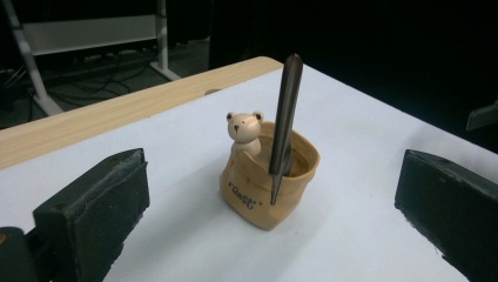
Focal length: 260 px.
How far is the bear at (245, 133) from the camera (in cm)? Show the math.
Actual span ≈ 3.0 cm
Opposite edges: (245, 115), (246, 151)
Apparent span = √((246 − 245)² + (151 − 115)²) = 36 px
Depth = focal length × actual span ÷ apparent span = 260 × 3.0 ÷ 36 = 21.7 cm
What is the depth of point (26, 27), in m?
1.161
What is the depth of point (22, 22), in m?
1.169
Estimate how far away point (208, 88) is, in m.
0.476
